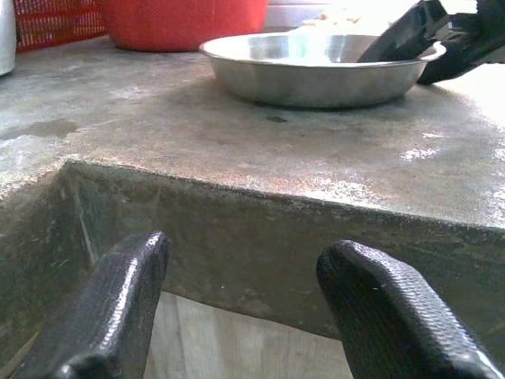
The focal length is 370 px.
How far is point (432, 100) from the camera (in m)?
0.253
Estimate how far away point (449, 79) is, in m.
0.281
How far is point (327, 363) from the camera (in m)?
0.221
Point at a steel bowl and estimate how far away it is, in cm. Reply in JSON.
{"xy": [295, 54], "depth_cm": 33.2}
